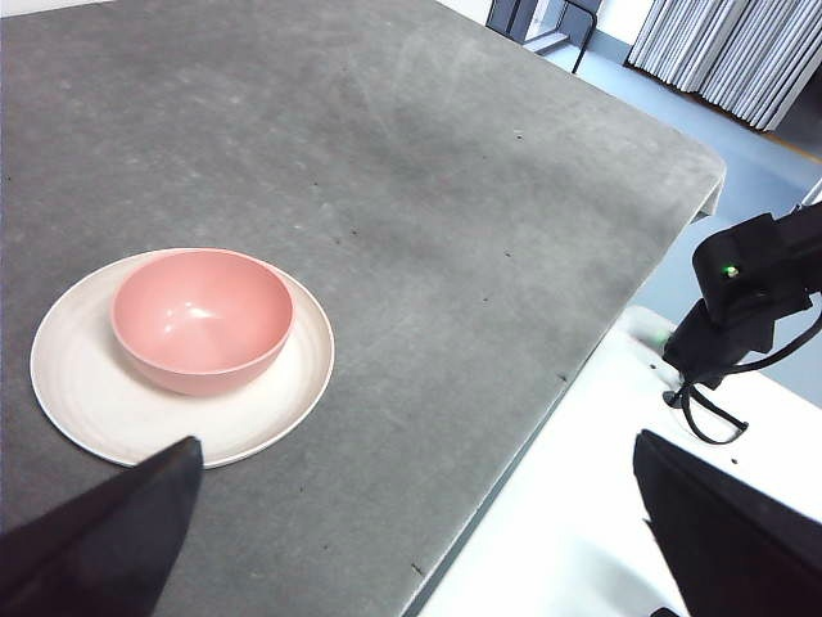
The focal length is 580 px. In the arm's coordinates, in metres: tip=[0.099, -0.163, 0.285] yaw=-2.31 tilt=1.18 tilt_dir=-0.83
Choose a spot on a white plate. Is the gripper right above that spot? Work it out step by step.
White plate: pixel (100, 404)
Where the gripper would land: below the image
Error right in the image: about -0.172 m
Error up in the image: about 0.179 m
Image right, in the arm's axes = (cos(yaw), sin(yaw)) = (cos(-2.31), sin(-2.31)) = (-0.674, -0.739)
Image up, in the arm's axes = (-sin(yaw), cos(yaw)) = (0.739, -0.674)
Move = error right * image right + error up * image up = -0.172 * (-0.674, -0.739) + 0.179 * (0.739, -0.674) = (0.248, 0.006) m
Target = tip + move = (0.099, -0.163) + (0.248, 0.006) = (0.347, -0.157) m
Length of the move = sqrt(0.248^2 + 0.006^2) = 0.248 m
Lined up (within 0.02 m)? 0.248 >= 0.02, so no
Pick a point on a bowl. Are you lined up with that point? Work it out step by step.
Bowl: pixel (201, 315)
Where the gripper would land: below the image
Error right in the image: about -0.130 m
Error up in the image: about 0.270 m
Image right, in the arm's axes = (cos(yaw), sin(yaw)) = (cos(-2.31), sin(-2.31)) = (-0.674, -0.739)
Image up, in the arm's axes = (-sin(yaw), cos(yaw)) = (0.739, -0.674)
Move = error right * image right + error up * image up = -0.130 * (-0.674, -0.739) + 0.270 * (0.739, -0.674) = (0.287, -0.086) m
Target = tip + move = (0.099, -0.163) + (0.287, -0.086) = (0.386, -0.249) m
Length of the move = sqrt(0.287^2 + (-0.086)^2) = 0.300 m
Lined up (within 0.02 m)? 0.300 >= 0.02, so no
